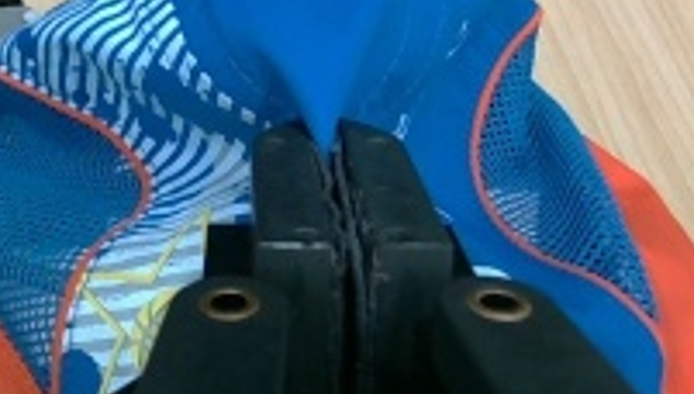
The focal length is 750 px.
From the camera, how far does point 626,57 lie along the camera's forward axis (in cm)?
45.9

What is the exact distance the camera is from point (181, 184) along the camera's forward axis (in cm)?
13.0

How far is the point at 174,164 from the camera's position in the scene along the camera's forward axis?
0.131 metres

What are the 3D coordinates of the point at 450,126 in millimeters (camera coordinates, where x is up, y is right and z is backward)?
(13, 18, -137)

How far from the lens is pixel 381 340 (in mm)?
81

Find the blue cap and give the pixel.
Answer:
(340, 50)

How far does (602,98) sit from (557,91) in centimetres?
2.7

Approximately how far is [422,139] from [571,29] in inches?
13.99

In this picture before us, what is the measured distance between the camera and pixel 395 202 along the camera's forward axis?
3.44 inches

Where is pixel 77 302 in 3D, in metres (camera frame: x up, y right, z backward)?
(-0.018, -0.047, -0.128)

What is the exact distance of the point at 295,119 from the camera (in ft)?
0.369

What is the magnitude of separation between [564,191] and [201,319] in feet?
0.306

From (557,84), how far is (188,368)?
0.410m

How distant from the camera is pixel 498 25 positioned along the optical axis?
0.146m

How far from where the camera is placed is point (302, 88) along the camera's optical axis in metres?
0.109
